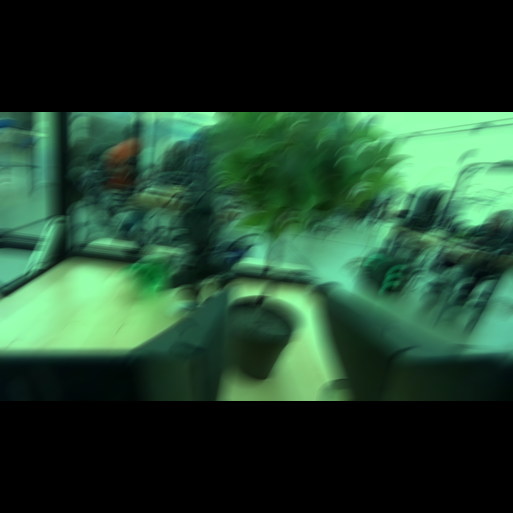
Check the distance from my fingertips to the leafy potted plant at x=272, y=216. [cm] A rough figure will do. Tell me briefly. 20 centimetres, roughly.
